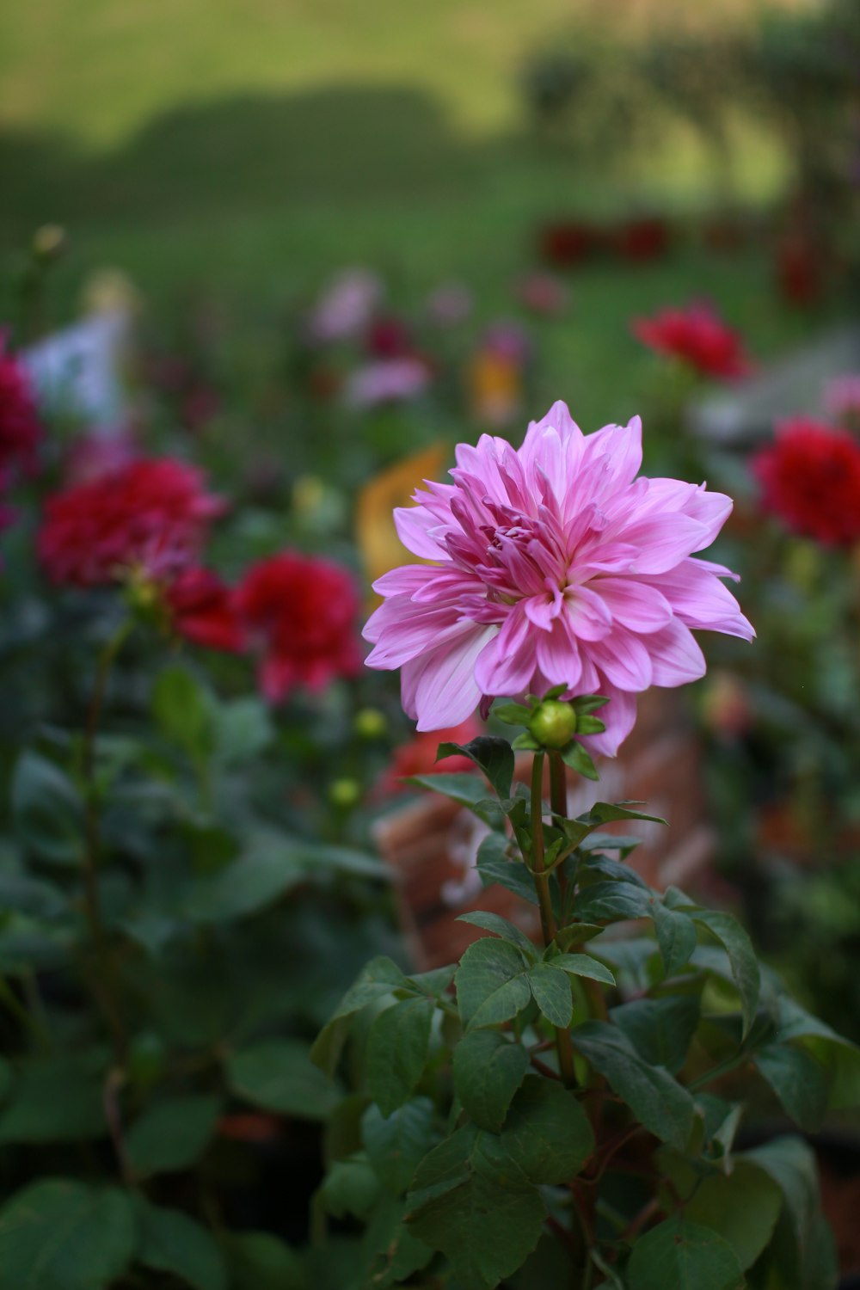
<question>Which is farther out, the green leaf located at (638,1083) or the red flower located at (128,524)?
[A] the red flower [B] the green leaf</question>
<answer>A</answer>
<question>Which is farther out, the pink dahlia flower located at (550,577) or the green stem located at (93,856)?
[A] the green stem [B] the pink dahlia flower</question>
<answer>A</answer>
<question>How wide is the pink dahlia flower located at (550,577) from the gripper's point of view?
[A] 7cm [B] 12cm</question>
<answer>B</answer>
